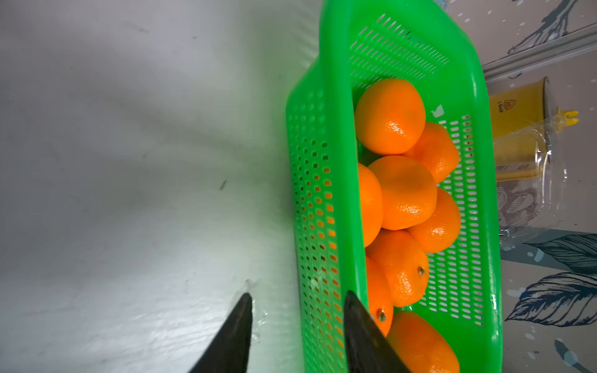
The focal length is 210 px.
The left-right offset of the green tray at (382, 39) with respect to the end effector is 7.0cm to the right.
The z-distance from the camera to the green tray is 17.3cm.
The remaining forward travel before the fingers are even with the orange at (390, 109) is 14.5cm.
The left/right displacement of the orange at (390, 109) relative to the tool tip is 8.9cm to the right.
